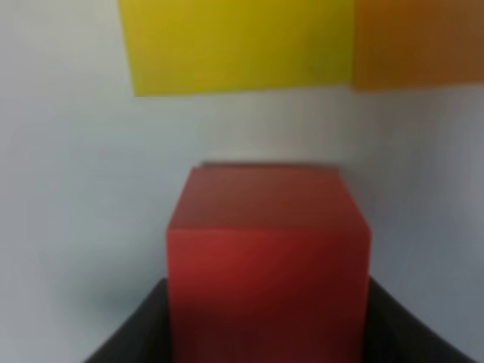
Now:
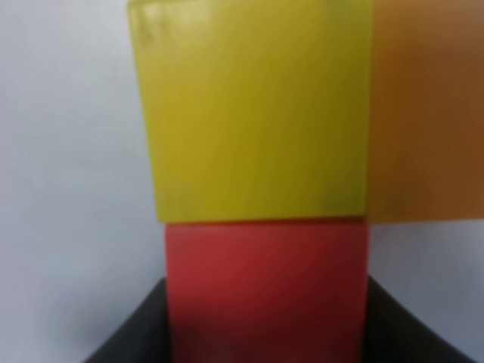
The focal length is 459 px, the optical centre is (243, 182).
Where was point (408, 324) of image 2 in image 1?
on the gripper
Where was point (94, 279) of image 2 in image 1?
[62, 157]
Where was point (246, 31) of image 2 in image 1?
out of view
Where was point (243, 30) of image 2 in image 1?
out of view
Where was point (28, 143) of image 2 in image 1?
out of view
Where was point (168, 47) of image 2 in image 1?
out of view
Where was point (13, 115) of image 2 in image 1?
out of view
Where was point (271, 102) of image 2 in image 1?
out of view
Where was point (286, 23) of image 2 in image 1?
out of view
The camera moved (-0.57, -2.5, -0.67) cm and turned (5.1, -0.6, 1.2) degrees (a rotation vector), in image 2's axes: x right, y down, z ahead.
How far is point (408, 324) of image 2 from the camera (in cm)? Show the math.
Same point in image 1: it moves with the camera, so can't triangulate
Depth ≈ 9.4 cm
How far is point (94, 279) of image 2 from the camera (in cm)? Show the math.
Same point in image 1: (62, 157)
Lens distortion: small
Without the rotation = (62, 157) rotated by (-5.1, 0.6, -1.2) degrees = (68, 202)
Parallax in y = 202 - 279 = -77 px
Pixels from centre = 202 - 182 = 20 px
Depth = (focal length × move down - pixels from centre × move ahead) / parallax = (459 × (-2.5) - 20 × (-0.67)) / (-77) = (-1147.5 - (-13.4)) / (-77) = -1134.1 / (-77) = 14.7 cm
